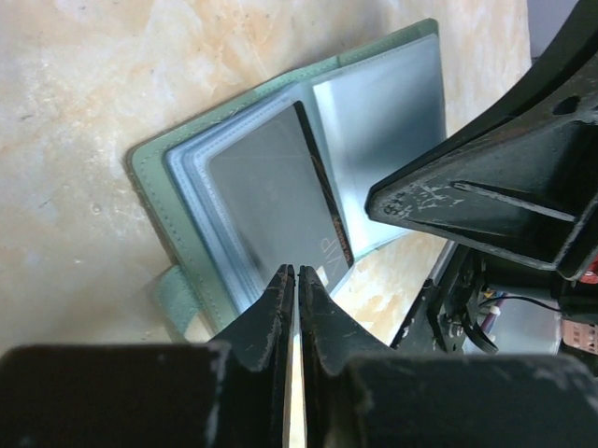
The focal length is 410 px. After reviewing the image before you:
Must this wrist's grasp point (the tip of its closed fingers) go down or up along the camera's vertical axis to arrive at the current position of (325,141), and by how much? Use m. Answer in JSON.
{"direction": "up", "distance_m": 0.056}

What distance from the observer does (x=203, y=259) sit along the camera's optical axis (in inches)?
5.46

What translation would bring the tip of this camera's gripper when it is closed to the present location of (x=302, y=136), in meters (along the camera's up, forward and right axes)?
(0.055, 0.016, 0.002)

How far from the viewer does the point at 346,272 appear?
0.202 meters

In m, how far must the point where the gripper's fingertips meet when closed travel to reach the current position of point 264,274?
0.016

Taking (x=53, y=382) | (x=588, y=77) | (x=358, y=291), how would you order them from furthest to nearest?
(x=358, y=291)
(x=588, y=77)
(x=53, y=382)

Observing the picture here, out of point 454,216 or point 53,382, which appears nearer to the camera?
point 53,382

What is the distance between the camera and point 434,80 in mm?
203

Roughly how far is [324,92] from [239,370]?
15.2cm

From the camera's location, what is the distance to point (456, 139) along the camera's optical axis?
167mm

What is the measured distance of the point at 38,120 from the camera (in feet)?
0.341

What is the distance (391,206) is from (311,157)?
39 millimetres

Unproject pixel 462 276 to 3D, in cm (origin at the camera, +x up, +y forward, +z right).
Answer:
(-4.3, 32.7, 13.2)

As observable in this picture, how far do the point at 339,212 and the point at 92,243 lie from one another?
0.108 metres

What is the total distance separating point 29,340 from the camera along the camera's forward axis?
0.354ft

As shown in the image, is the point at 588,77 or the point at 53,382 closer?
the point at 53,382

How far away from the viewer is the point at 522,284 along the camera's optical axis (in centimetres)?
33.0

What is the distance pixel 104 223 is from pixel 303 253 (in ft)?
0.269

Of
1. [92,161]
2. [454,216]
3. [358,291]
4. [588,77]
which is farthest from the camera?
[358,291]

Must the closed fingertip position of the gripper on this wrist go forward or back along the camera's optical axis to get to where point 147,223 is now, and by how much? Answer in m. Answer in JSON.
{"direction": "back", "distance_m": 0.019}

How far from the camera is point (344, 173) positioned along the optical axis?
18.9 centimetres

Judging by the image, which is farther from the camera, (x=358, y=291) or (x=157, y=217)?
(x=358, y=291)

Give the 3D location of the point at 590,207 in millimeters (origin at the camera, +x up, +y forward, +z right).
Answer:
(6, 153, 111)

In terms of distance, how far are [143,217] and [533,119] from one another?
143mm

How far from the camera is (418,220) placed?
0.172 meters

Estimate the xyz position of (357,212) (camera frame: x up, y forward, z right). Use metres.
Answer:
(0.006, 0.201, 0.029)
